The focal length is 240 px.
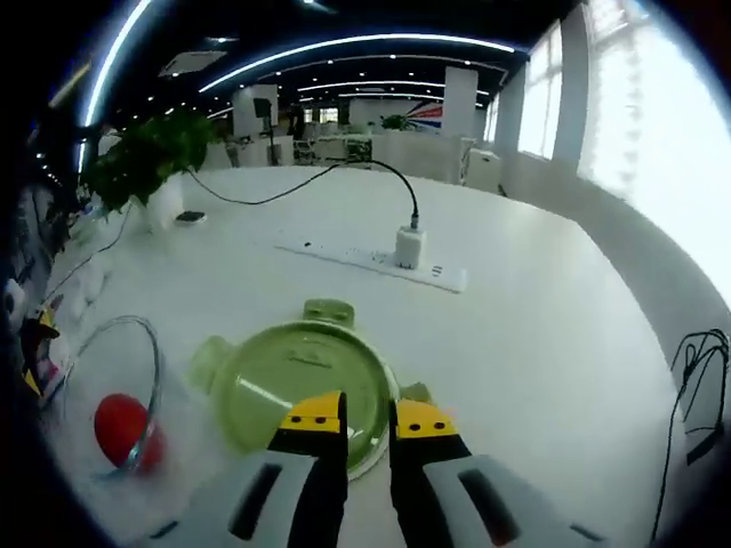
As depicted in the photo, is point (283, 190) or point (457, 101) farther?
point (457, 101)

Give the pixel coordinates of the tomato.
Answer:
[120, 429]

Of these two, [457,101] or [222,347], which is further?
[457,101]

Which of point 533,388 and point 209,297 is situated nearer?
point 533,388

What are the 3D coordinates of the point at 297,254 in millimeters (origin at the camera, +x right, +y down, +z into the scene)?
(-122, -41, 350)

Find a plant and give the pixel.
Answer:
[160, 142]

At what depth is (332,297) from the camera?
0.911ft

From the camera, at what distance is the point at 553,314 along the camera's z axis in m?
0.27

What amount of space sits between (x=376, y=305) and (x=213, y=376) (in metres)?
0.19

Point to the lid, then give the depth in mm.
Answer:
(279, 383), 178 mm

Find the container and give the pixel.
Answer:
(137, 365)

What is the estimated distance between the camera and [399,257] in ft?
1.07

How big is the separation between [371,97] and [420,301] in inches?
225.83

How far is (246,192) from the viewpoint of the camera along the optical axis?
2.058ft

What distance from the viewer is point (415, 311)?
0.875ft

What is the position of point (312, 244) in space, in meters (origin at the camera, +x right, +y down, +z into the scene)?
(-0.105, -0.058, 0.372)

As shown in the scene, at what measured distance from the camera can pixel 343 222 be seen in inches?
17.68

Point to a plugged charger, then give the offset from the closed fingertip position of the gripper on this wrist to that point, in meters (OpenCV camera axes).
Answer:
(409,241), offset (0.029, -0.107, 0.181)

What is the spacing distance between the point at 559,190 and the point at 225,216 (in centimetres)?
236.1

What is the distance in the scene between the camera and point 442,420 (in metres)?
0.08

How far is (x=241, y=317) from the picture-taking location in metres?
0.24

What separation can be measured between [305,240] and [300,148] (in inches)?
188.74

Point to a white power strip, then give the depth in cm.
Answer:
[376, 262], 34.0 cm
